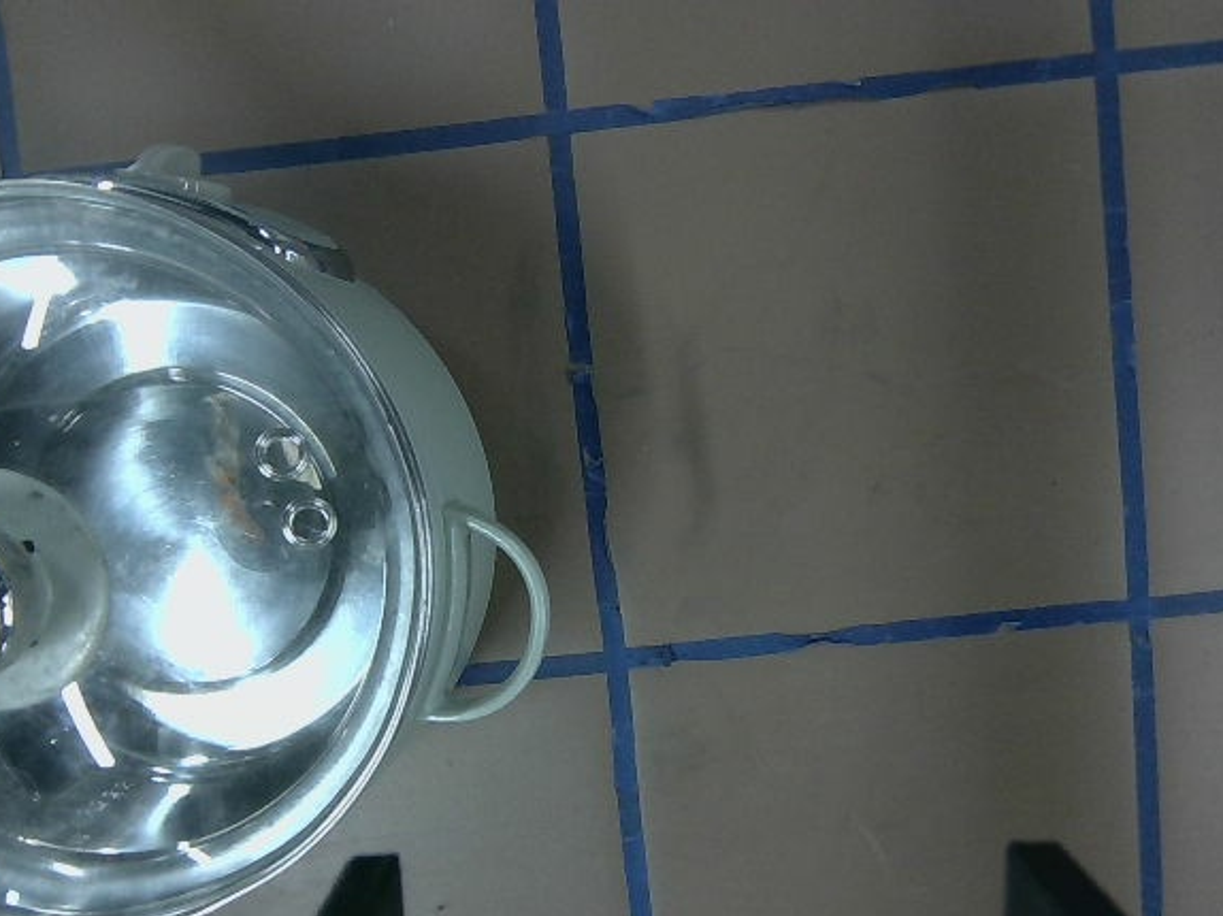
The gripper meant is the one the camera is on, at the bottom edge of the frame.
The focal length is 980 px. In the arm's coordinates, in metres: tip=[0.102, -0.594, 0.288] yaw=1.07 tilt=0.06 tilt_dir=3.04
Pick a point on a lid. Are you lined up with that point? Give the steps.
Lid: at (154, 554)
Where the gripper would land: (669, 616)
Error right in the image ≈ -0.211 m
Error up in the image ≈ 0.035 m
Image right, in the arm's axes = (cos(yaw), sin(yaw)) = (cos(1.07), sin(1.07)) = (0.480, 0.877)
Image up, in the arm's axes = (-sin(yaw), cos(yaw)) = (-0.877, 0.480)
Move = error right × image right + error up × image up = -0.211 × (0.480, 0.877) + 0.035 × (-0.877, 0.480) = (-0.132, -0.168) m
Goal = tip + move = (0.102, -0.594) + (-0.132, -0.168) = (-0.030, -0.762) m
Distance to move = √((-0.132)² + (-0.168)²) = 0.214 m
Lined up (within 0.02 m)? 0.214 ≥ 0.02, so no
